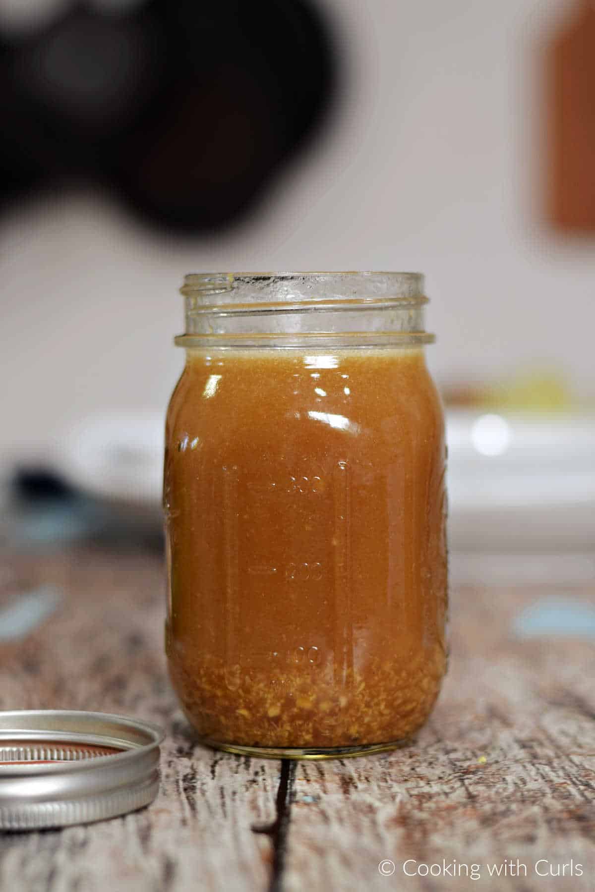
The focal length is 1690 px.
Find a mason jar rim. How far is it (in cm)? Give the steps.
Location: (310, 282)
Edges: (184, 282), (423, 284)
Size in pixels = sqrt((423 - 184)**2 + (284 - 282)**2) = 239 px
Physical size ~ 6.6 cm
Distance from the camera = focal length * physical size / size in pixels = 1690 * 6.6 / 239 = 46.7 cm
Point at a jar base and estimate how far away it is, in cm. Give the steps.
Location: (307, 750)
Edges: (200, 741), (412, 741)
Size in pixels = 412 - 200 = 212 px
Physical size ~ 5.7 cm
Distance from the camera = focal length * physical size / size in pixels = 1690 * 5.7 / 212 = 45.4 cm
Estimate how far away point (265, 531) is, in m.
0.450
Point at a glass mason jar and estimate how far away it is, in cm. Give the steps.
Location: (307, 512)
Edges: (303, 273), (307, 754)
Size in pixels = sqrt((307 - 303)**2 + (754 - 273)**2) = 481 px
Physical size ~ 13.0 cm
Distance from the camera = focal length * physical size / size in pixels = 1690 * 13.0 / 481 = 45.7 cm
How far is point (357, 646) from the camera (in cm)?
45.1
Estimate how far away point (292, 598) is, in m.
0.450
